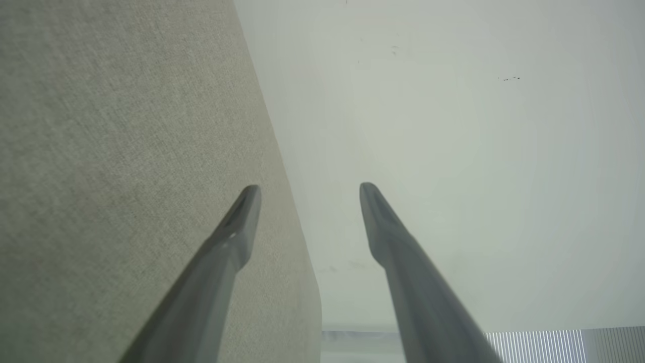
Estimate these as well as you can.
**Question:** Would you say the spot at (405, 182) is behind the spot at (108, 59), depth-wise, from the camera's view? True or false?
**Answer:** True.

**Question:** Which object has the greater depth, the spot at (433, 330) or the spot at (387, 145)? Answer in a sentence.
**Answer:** The spot at (387, 145) is deeper.

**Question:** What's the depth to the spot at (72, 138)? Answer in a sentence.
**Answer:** The camera is 11.5 centimeters from the spot at (72, 138).

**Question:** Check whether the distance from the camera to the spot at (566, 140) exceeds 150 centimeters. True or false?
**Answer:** False.

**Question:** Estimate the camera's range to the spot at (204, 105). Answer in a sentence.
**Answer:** The spot at (204, 105) sits about 21.4 centimeters away.

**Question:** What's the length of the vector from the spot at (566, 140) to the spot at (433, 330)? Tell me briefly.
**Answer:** Around 81.4 centimeters, point to point.

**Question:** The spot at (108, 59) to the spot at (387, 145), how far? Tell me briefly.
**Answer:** Roughly 60.3 centimeters.

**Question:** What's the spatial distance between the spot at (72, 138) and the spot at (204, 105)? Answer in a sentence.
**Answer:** I get 11.0 centimeters.

